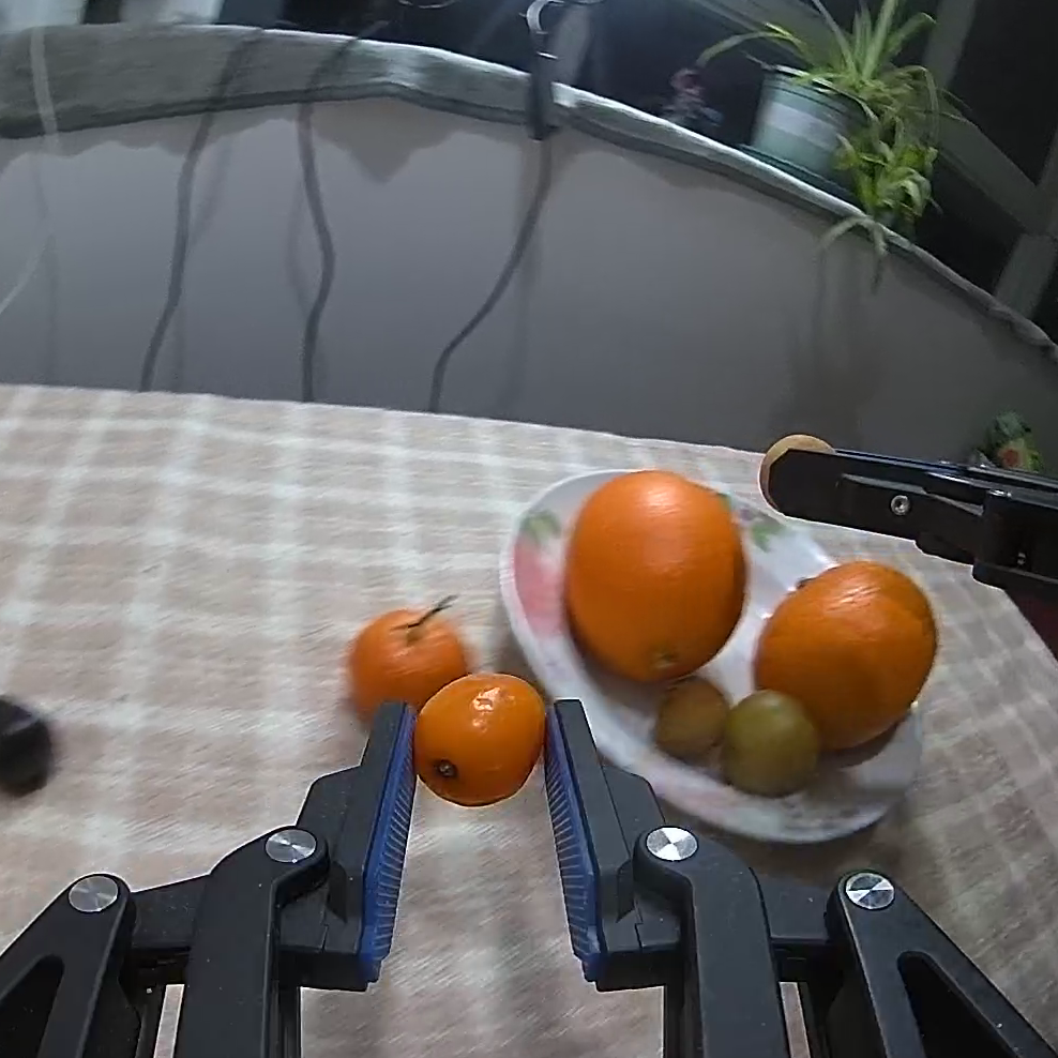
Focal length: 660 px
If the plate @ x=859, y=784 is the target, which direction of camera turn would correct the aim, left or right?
right
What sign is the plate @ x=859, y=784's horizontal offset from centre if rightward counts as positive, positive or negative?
positive
